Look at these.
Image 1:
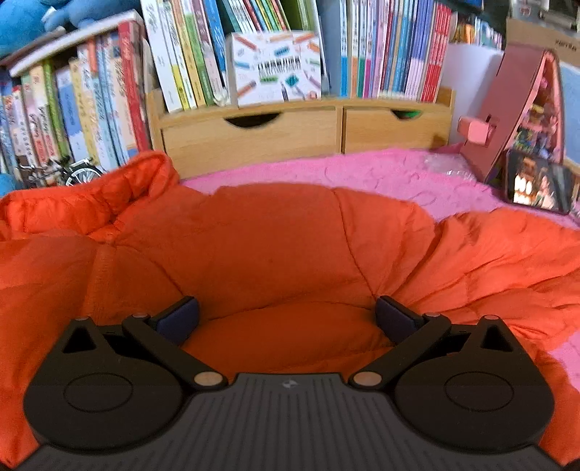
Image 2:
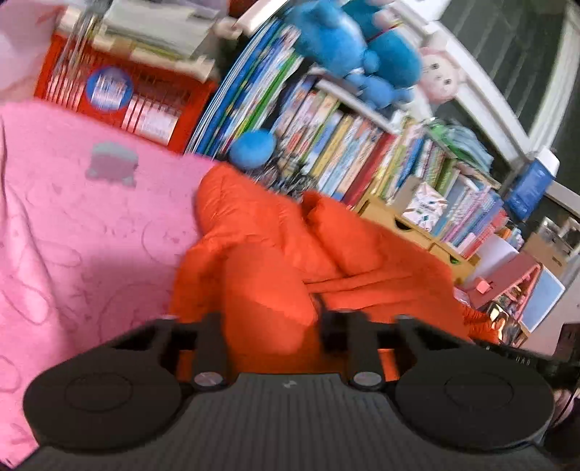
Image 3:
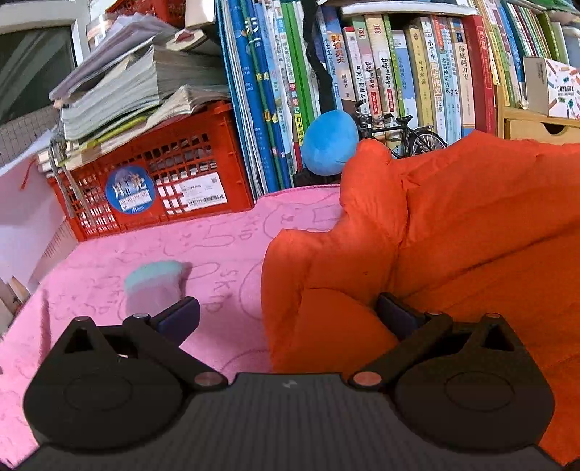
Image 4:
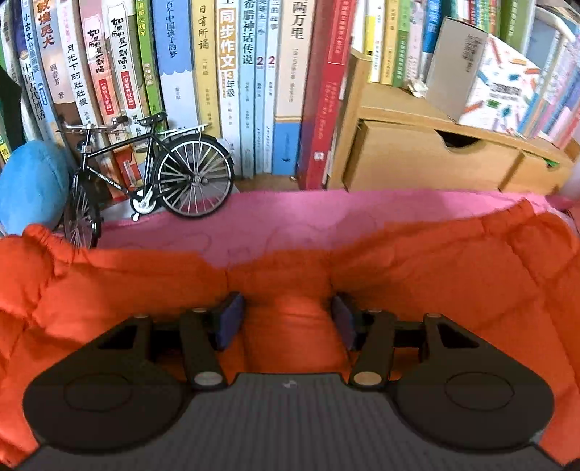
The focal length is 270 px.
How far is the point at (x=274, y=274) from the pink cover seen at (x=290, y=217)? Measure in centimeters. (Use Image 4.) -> Roughly 8.5 centimetres.
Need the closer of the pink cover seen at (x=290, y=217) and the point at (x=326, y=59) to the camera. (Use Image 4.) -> The point at (x=326, y=59).
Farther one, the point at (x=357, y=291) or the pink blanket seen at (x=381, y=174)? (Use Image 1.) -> The pink blanket seen at (x=381, y=174).
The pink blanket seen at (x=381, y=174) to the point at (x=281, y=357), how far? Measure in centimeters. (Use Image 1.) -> Roughly 28.5 centimetres.
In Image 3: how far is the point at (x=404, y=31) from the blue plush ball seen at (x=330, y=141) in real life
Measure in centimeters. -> Roughly 21.3 centimetres.
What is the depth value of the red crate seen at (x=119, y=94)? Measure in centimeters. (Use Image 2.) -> Roughly 34.7 centimetres.
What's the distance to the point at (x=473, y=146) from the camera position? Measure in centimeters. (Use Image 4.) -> Roughly 21.7 centimetres.
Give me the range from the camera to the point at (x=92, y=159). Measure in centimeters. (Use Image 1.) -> Roughly 29.3 centimetres.
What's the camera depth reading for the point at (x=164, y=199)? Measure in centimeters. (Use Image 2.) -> Roughly 27.8 centimetres.
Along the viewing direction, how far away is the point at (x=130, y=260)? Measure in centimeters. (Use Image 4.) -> Roughly 13.7 centimetres.
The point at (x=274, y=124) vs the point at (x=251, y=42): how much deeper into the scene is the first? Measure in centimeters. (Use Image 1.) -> Roughly 6.3 centimetres.
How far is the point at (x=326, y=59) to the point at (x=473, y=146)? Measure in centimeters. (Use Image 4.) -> Roughly 18.1 centimetres.
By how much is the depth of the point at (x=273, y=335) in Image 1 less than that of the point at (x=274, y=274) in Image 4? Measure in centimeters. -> 2.3 centimetres.
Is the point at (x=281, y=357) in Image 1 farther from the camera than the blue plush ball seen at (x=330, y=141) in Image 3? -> No.
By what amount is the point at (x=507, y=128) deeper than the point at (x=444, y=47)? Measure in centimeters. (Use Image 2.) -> Roughly 14.9 centimetres.
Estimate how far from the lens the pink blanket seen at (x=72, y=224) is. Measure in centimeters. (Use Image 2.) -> Roughly 16.4 centimetres.
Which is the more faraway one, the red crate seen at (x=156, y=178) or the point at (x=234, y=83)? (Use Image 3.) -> The red crate seen at (x=156, y=178).
